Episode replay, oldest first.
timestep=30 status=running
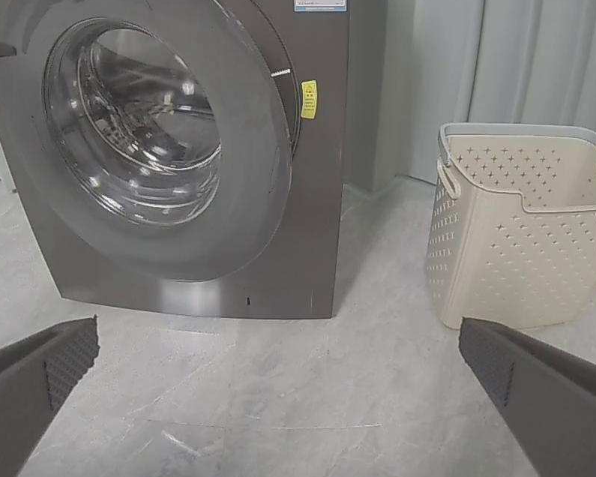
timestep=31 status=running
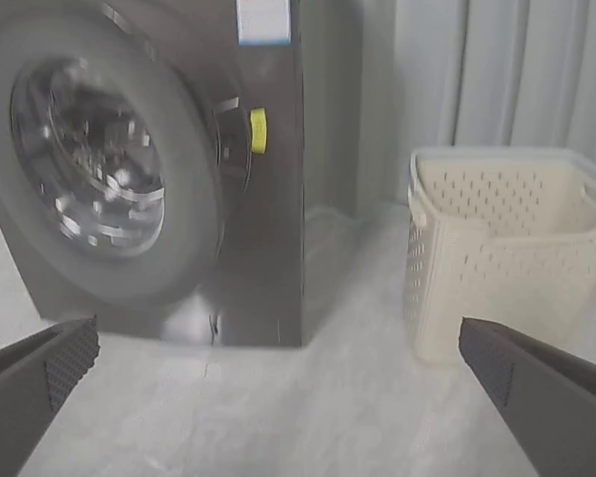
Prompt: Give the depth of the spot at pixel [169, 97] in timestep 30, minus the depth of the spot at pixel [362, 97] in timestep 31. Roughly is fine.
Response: -39 centimeters

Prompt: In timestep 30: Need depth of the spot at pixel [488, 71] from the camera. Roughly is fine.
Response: 100 centimeters

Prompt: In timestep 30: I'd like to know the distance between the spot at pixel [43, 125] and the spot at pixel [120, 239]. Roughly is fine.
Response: 22 centimeters

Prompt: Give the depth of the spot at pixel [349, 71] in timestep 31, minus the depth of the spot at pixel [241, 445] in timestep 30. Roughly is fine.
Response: 32 centimeters

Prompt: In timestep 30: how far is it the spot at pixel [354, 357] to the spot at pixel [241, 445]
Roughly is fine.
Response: 26 centimeters

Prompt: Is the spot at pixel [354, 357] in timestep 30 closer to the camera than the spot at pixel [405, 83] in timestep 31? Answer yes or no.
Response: Yes

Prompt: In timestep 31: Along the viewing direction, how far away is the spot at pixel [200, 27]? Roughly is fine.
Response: 44 centimeters

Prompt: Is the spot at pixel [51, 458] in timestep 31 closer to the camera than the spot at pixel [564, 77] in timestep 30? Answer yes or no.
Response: Yes

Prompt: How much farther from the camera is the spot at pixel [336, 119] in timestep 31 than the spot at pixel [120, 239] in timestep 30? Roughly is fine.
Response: 45 centimeters

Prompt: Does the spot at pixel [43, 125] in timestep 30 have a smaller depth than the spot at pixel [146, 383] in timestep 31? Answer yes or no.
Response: Yes

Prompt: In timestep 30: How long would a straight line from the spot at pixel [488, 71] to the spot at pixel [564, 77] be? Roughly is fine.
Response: 28 centimeters

